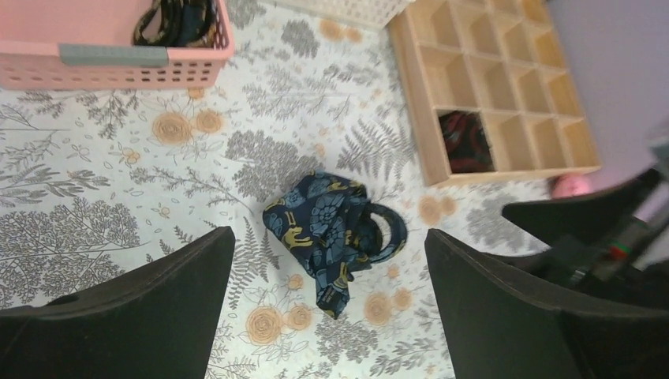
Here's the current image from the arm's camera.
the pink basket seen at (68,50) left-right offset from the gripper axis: Left: 8.4 in.
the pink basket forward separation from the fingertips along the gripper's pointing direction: 7.0 in.
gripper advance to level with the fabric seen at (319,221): 4.8 in.
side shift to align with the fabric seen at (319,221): Left: 0.6 in.
